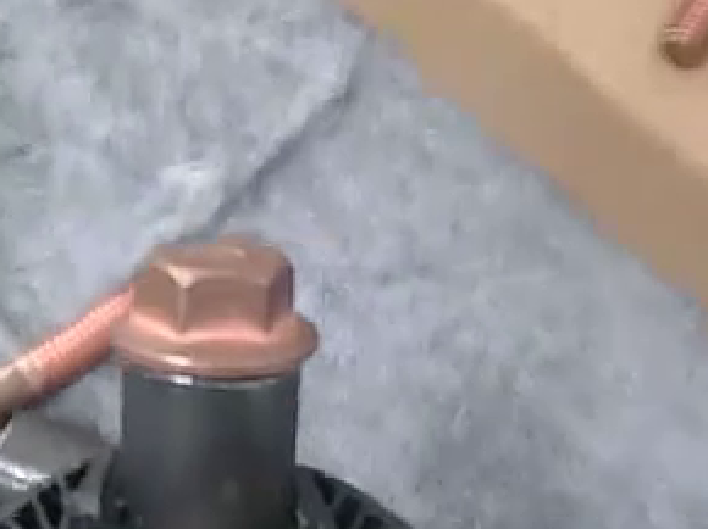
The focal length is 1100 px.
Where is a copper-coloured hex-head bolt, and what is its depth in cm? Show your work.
Pixel: (216, 318)
Endpoints: (128, 315), (294, 304)
Apparent span = sqrt((294 - 128)^2 + (315 - 304)^2) = 166 px
True span: about 1.8 cm
Depth = focal length * true span / apparent span = 1100 * 1.8 / 166 = 11.9 cm
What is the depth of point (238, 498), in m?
0.112
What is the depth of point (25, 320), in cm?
20.0
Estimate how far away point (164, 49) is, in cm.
22.2
